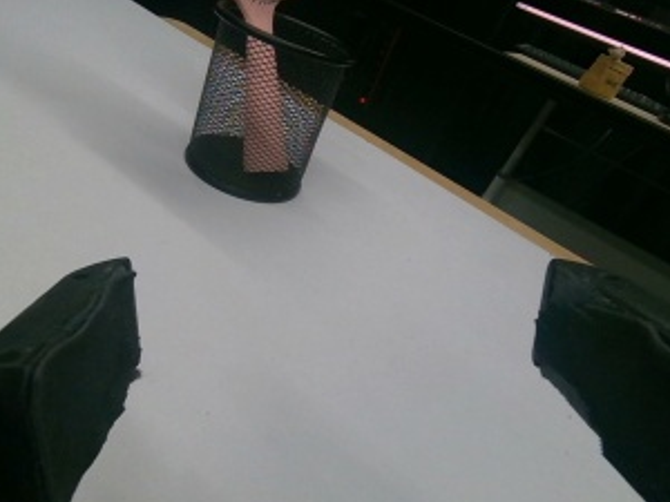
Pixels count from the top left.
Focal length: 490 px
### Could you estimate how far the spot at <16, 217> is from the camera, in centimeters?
About 21.1 centimeters from the camera.

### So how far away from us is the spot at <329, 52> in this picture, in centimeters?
Roughly 31.3 centimeters.

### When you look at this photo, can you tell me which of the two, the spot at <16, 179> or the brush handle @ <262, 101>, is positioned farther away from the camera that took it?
That's the brush handle @ <262, 101>.

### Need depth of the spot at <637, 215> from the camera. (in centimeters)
Looks like 158.2 centimeters.

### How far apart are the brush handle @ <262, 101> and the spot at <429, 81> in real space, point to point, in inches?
Straight line: 63.3 inches.

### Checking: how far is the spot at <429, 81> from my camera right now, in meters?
1.753 meters or so.

